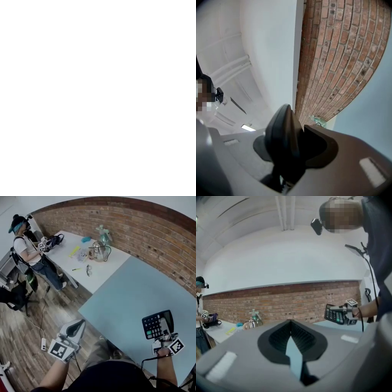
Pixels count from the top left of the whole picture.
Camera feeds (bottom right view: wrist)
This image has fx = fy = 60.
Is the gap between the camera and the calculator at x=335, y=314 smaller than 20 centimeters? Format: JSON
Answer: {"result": false}
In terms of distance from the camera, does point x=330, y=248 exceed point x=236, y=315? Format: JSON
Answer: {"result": true}
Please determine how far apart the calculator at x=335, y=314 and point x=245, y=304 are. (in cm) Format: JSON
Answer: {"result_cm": 122.8}
